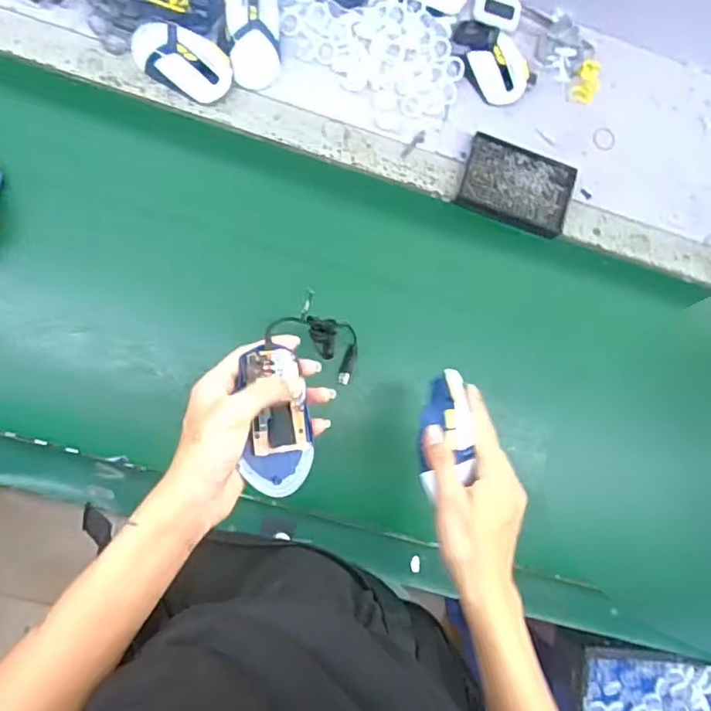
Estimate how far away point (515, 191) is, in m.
0.695
